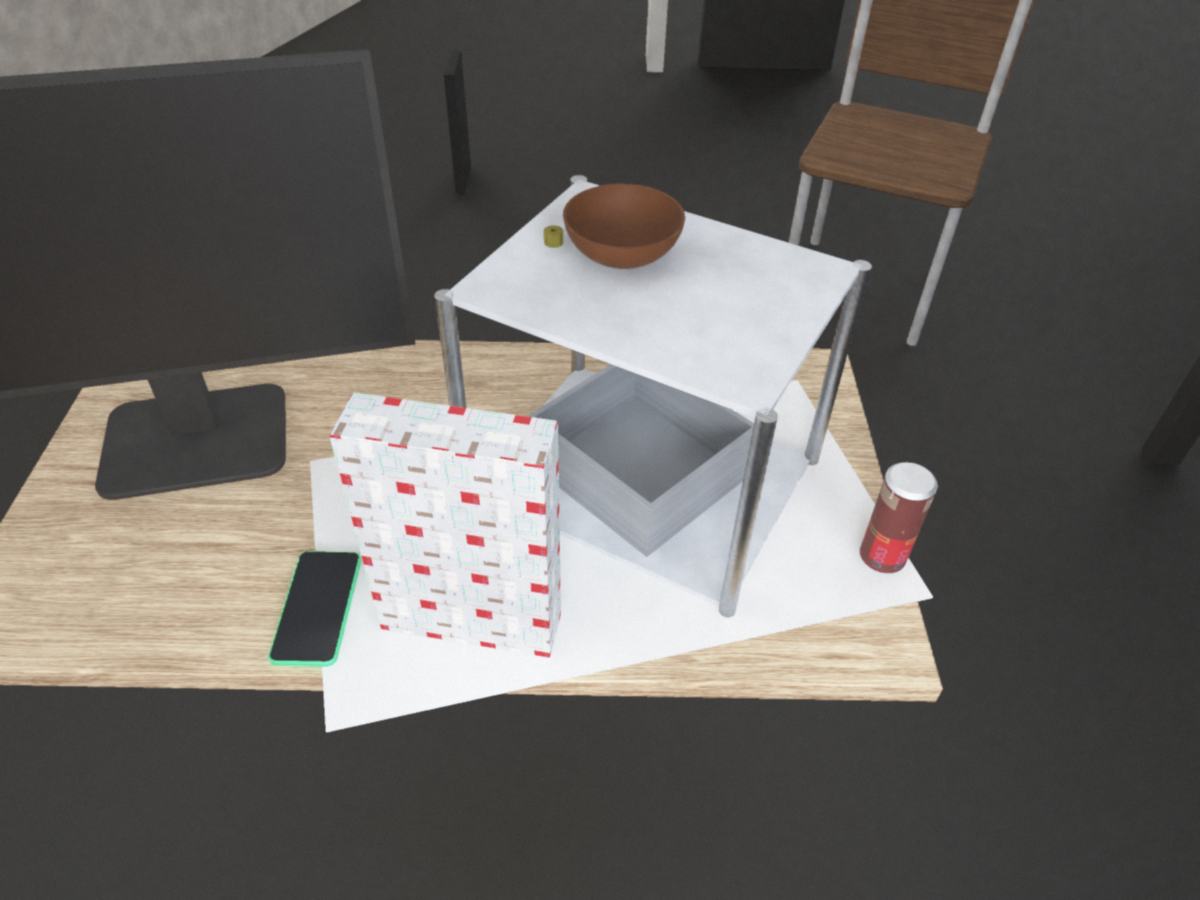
[request] Checking: how far is the can at column 897, row 517 from my camera right now?
[A] 84 inches
[B] 17 inches
[C] 38 inches
[D] 8 inches
[reply] [C] 38 inches
[request] In this picture, how far from the camera is the bin at column 645, row 453?
[A] 45 inches
[B] 26 inches
[C] 14 inches
[D] 80 inches
[reply] [A] 45 inches
[request] In the actual world, the gear at column 553, row 236 is how far from the spot at column 947, row 187?
[A] 66 inches
[B] 140 inches
[C] 14 inches
[D] 31 inches
[reply] [A] 66 inches
[request] What distance is there between the phone at column 316, row 609 and the can at column 897, row 517?
[A] 25 inches
[B] 45 inches
[reply] [A] 25 inches
[request] Find out if the spot at column 962, row 601 is farther than 30 inches from the camera
[A] Yes
[B] No
[reply] [A] Yes
[request] How far apart are the bin at column 645, row 453 and the spot at column 119, row 362 in real space, point to point?
[A] 51 inches
[B] 25 inches
[C] 105 inches
[reply] [B] 25 inches
[request] How far from the camera would you say the phone at column 316, row 609 is?
[A] 11 inches
[B] 39 inches
[C] 74 inches
[D] 20 inches
[reply] [B] 39 inches
